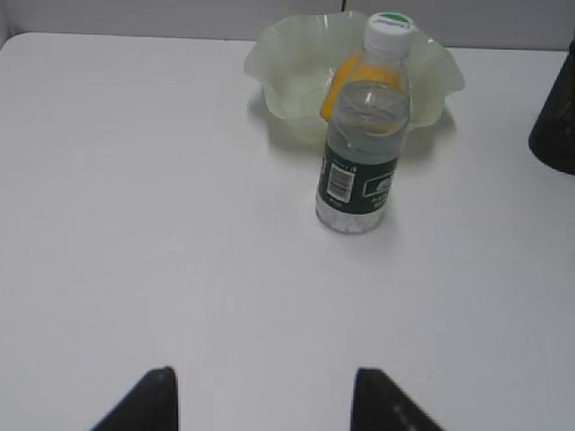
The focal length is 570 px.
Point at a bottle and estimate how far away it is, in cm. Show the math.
Location: (370, 120)
Edge pixels: (332, 118), (405, 127)
Span in the image = sqrt((405 - 332)**2 + (127 - 118)**2) = 74 px
Real span ~ 5.3 cm
Distance = focal length * real span / span in the image = 570 * 5.3 / 74 = 40.8 cm
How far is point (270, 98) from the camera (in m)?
0.53
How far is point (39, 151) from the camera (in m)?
0.54
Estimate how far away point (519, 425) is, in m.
0.37
